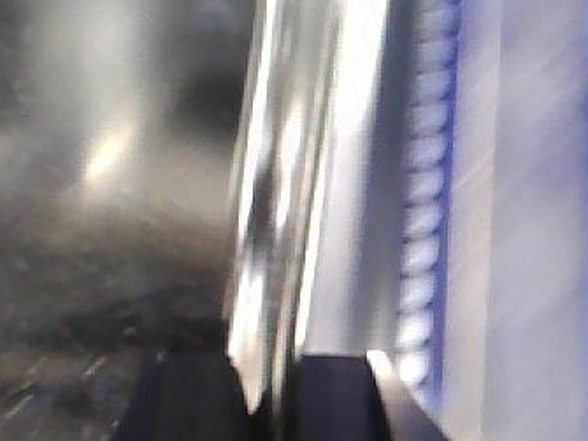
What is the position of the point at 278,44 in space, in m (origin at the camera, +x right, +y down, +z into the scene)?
(-0.003, -0.038, 0.186)

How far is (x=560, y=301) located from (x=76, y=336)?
0.520 feet

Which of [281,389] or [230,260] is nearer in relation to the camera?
[281,389]

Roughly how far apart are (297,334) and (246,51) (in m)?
0.067

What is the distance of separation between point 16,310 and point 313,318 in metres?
0.109

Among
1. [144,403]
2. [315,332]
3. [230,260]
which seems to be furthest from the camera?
[315,332]

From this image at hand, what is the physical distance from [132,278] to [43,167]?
0.031m

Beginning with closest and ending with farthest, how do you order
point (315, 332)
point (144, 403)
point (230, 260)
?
1. point (144, 403)
2. point (230, 260)
3. point (315, 332)

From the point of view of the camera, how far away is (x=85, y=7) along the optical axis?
18.8 cm

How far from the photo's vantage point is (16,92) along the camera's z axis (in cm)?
18.8

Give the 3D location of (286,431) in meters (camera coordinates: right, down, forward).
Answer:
(-0.001, 0.024, 0.102)

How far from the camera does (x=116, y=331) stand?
18.4 centimetres

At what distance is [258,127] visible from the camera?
0.600 ft

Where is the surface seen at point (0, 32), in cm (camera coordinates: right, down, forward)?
(-6.5, -4.2, 18.8)

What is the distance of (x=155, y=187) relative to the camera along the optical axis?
0.185 meters

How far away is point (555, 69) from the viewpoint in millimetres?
294

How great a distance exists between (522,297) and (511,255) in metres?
0.013

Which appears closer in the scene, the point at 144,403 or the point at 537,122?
the point at 144,403

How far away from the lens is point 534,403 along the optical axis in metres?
0.271

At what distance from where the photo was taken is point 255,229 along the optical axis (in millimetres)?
180

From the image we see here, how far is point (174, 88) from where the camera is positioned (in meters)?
0.187

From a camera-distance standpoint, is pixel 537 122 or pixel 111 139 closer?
pixel 111 139

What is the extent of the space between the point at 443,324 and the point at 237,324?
0.113m
